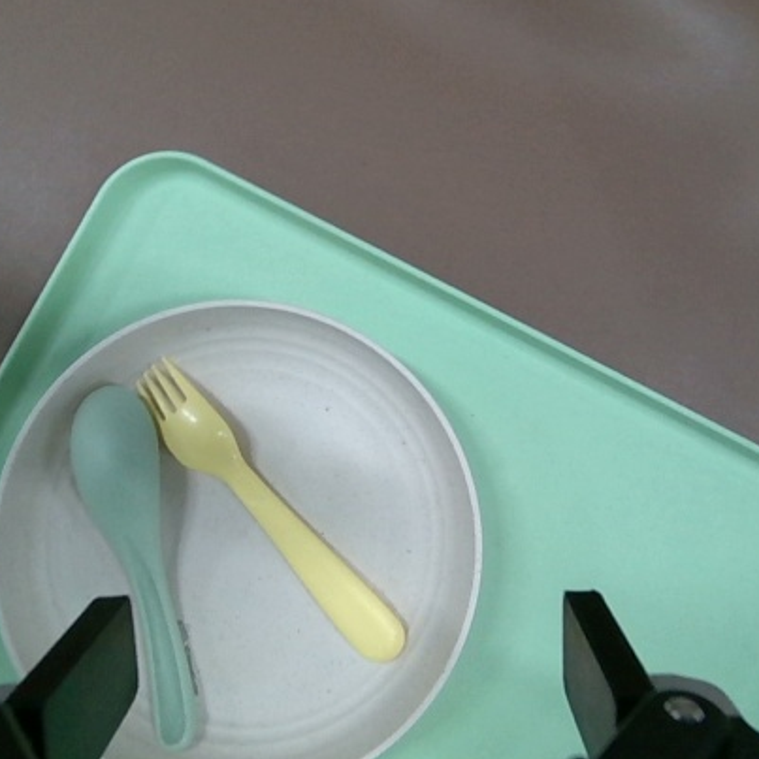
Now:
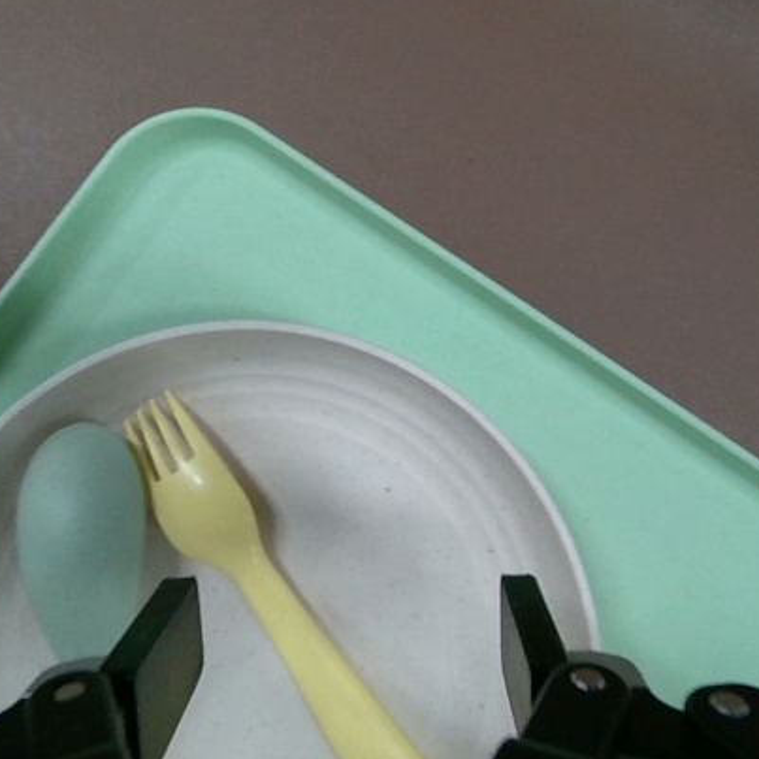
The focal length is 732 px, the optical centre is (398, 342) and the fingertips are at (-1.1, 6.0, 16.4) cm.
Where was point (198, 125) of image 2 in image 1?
[162, 163]
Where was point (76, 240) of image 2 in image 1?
[84, 258]
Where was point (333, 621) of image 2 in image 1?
[298, 504]
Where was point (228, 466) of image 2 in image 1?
[212, 405]
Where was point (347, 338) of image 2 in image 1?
[283, 305]
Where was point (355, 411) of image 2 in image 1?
[297, 356]
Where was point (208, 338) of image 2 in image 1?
[186, 316]
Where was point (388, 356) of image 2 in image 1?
[312, 314]
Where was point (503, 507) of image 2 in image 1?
[407, 411]
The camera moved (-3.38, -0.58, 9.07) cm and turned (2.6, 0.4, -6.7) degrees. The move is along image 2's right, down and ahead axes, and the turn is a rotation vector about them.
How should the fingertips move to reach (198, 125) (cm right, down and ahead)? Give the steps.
Match in image 1: (162, 163)
Lens distortion: small
Without the rotation = (162, 163) rotated by (-2.6, -0.4, 6.7) degrees = (179, 171)
Disparity in y = 171 - 125 = 46 px
Pixels from centre = 171 - 342 = -171 px
Depth = (focal length * move down - pixels from centre * move ahead) / disparity = (732 * (-0.58) - (-171) * 9.07) / 46 = (-424.56 - (-1550.97)) / 46 = 1126.41 / 46 = 24.5 cm
Right of the camera = (x - centre x) * depth / focal length = (198 - 398) * 24.5 / 732 = -6.7 cm
Down from the camera = (y - centre y) * depth / focal length = (125 - 342) * 24.5 / 732 = -7.3 cm
From the fingertips = (right, down, depth) - fingertips = (-6.7, -7.3, 24.5) - (-1.1, 6.0, 16.4) = (-5.6, -13.3, 8.1) cm
Between the fingers? no
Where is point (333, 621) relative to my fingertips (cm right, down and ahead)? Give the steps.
Match in image 1: (298, 504)
Lens distortion: small
Without the rotation = (298, 504) rotated by (-2.6, -0.4, 6.7) degrees = (271, 526)
Disparity in y = 526 - 621 = -95 px
Pixels from centre = 526 - 342 = 184 px
Depth = (focal length * move down - pixels from centre * move ahead) / disparity = (732 * (-0.58) - 184 * 9.07) / (-95) = (-424.56 - 1668.88) / (-95) = -2093.44 / (-95) = 22.0 cm
Right of the camera = (x - centre x) * depth / focal length = (333 - 398) * 22.0 / 732 = -2.0 cm
Down from the camera = (y - centre y) * depth / focal length = (621 - 342) * 22.0 / 732 = 8.4 cm
From the fingertips = (right, down, depth) - fingertips = (-2.0, 8.4, 22.0) - (-1.1, 6.0, 16.4) = (-0.9, 2.4, 5.6) cm
Between the fingers? no
